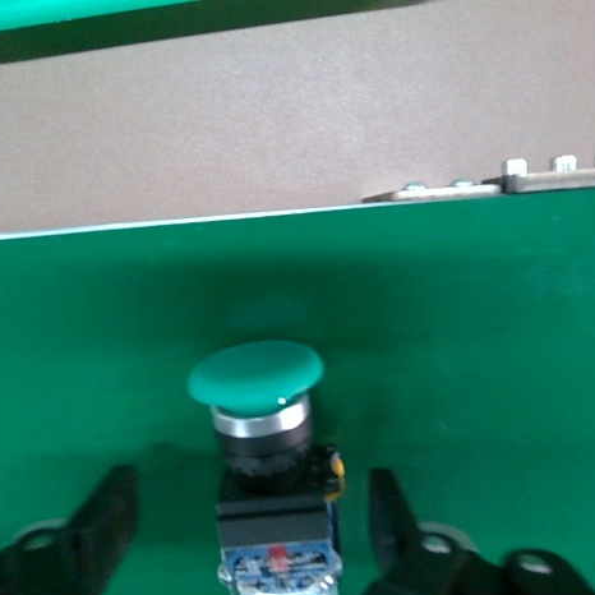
**Question:** You're trying to reach the green tray located at [503, 338]. Move left or right?
**Answer:** Right

**Question:** How far would the fingers have to move in a straight line to touch the green-capped button located at [248, 379]?
**Answer:** 0.045 m

**Question:** What vertical correction in the tool frame aligns the tool tip with the green tray located at [503, 338]?
**Answer:** Up: 0.051 m

